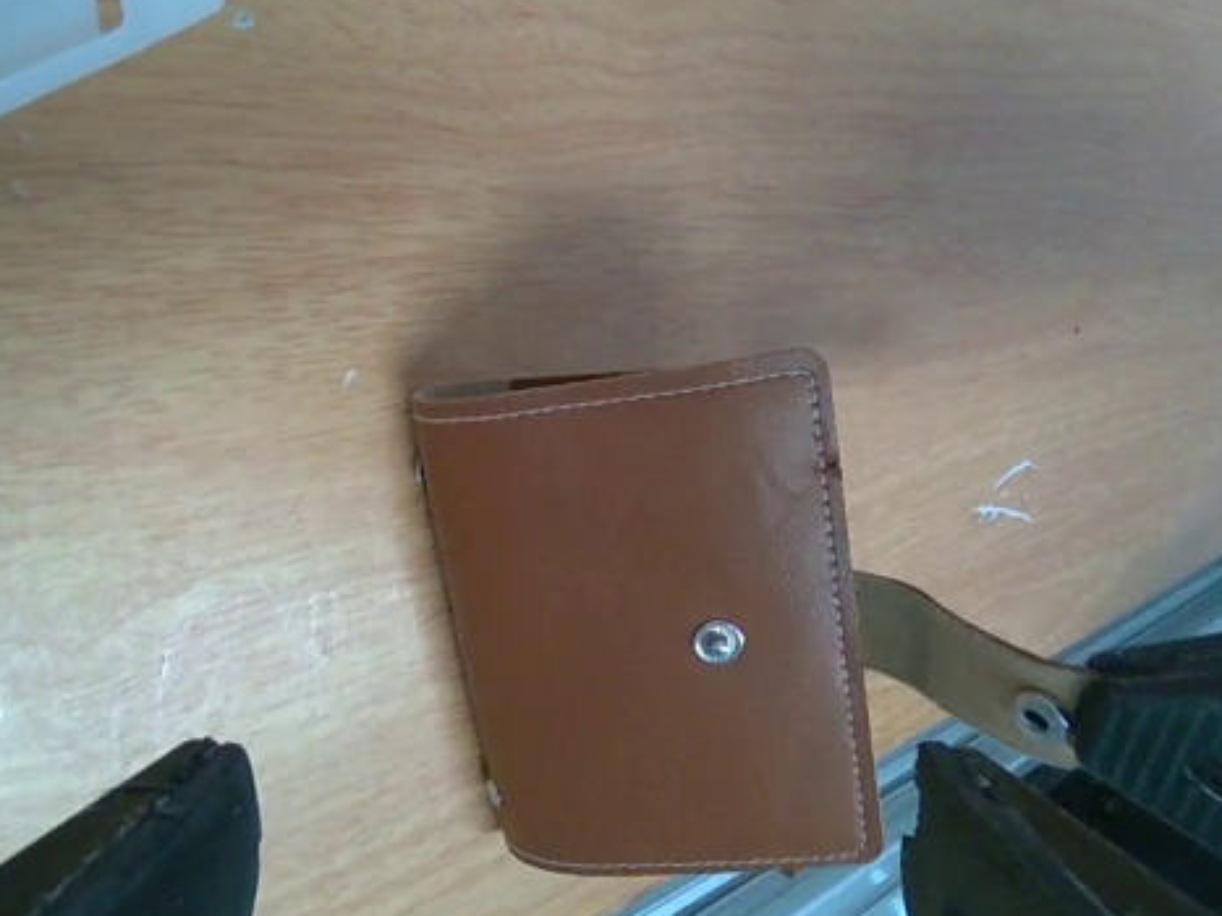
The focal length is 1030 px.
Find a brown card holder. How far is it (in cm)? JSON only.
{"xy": [660, 616], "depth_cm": 18.5}
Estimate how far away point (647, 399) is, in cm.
17.2
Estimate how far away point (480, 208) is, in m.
0.20
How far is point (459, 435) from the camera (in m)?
0.18
